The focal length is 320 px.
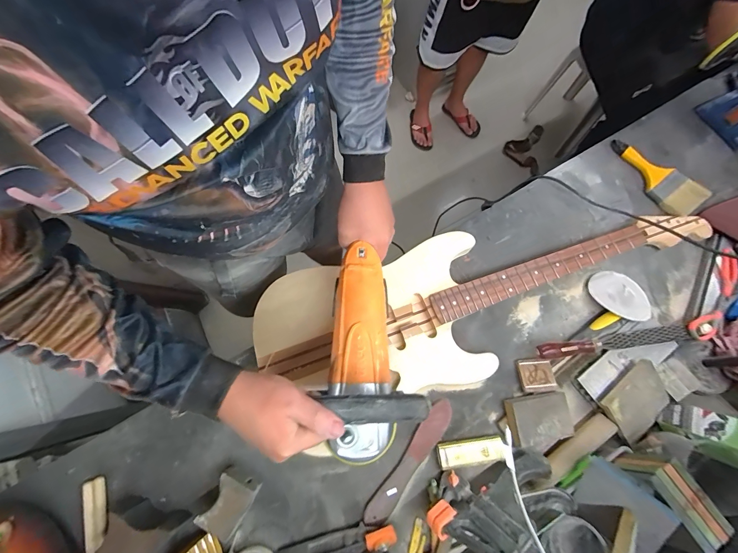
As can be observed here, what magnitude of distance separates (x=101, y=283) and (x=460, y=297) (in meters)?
0.517

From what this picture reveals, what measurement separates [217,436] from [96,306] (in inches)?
12.78

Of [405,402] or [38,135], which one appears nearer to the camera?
[38,135]

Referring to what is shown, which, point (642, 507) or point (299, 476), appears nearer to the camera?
point (642, 507)

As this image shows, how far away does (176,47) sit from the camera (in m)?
0.199

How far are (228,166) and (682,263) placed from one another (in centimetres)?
89.3

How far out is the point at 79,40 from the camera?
0.543 feet

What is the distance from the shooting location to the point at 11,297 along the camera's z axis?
28.1 cm

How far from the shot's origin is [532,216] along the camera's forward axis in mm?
696

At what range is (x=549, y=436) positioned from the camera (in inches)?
20.99

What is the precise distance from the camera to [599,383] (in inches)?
22.32

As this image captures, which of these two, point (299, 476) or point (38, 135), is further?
point (299, 476)

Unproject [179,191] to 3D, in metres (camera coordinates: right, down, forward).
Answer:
(-0.171, -0.077, 0.287)

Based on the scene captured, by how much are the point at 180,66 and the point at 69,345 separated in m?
0.274

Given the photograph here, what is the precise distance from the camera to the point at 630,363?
0.582 m

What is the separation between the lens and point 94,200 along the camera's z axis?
228 millimetres

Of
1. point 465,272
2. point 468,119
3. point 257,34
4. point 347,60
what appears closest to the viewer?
point 257,34

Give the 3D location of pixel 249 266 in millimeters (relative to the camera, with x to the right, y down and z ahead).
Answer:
(-220, -18, 585)

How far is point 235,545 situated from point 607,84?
176.3 centimetres

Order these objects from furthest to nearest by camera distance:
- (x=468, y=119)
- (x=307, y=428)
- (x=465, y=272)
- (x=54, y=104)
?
(x=468, y=119) > (x=465, y=272) > (x=307, y=428) > (x=54, y=104)

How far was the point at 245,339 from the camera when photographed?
0.828 metres

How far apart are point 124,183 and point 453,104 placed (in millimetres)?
1790

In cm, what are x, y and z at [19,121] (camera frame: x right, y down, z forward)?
(-19.0, -8.4, 17.3)
